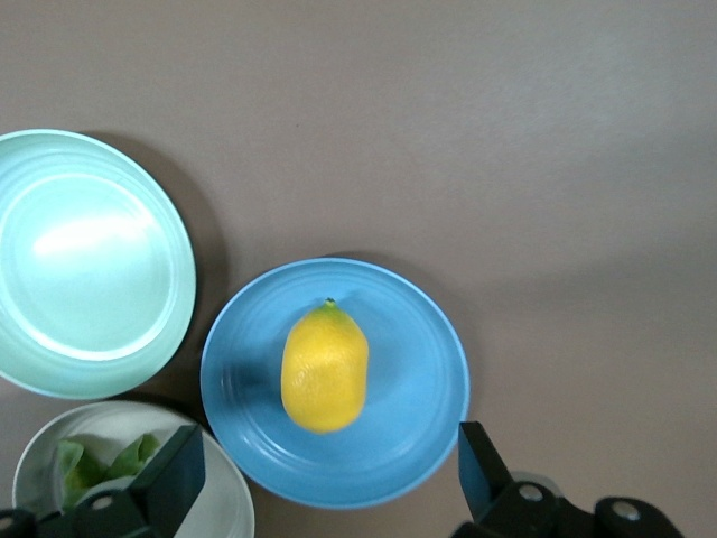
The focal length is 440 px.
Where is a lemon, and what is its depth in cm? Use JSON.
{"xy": [325, 363], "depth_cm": 27.7}
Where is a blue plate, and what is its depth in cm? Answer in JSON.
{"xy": [366, 464], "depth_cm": 34.3}
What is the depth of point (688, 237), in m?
0.310
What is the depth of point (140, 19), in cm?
30.1
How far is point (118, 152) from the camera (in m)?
0.290
